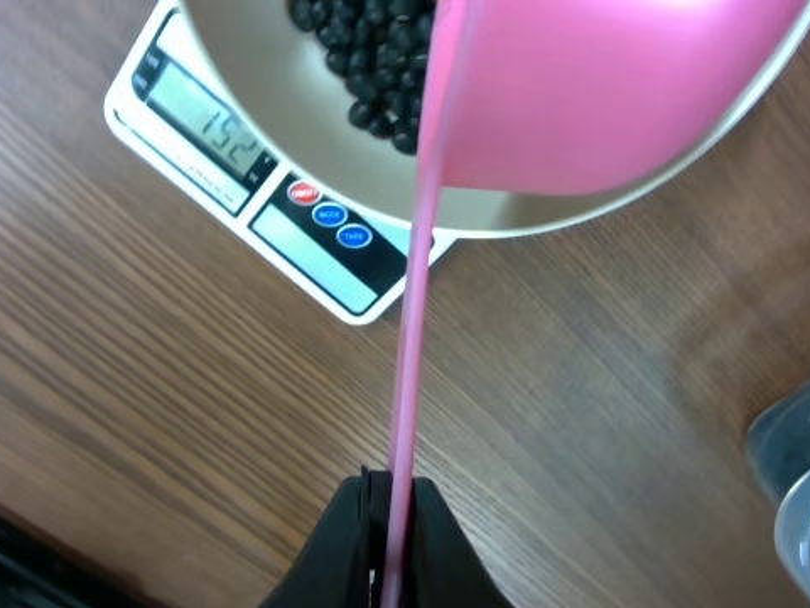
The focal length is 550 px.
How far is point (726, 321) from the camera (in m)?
0.273
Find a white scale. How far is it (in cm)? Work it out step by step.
Position in the image: (338, 252)
Opposite edges: (130, 53), (385, 306)
Span in pixels = √((385 - 130)² + (306 - 53)²) = 359 px
Actual span ≈ 15.2 cm
Depth = focal length × actual span / span in pixels = 550 × 15.2 / 359 = 23.3 cm
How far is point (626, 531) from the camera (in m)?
0.325
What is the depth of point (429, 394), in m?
0.295
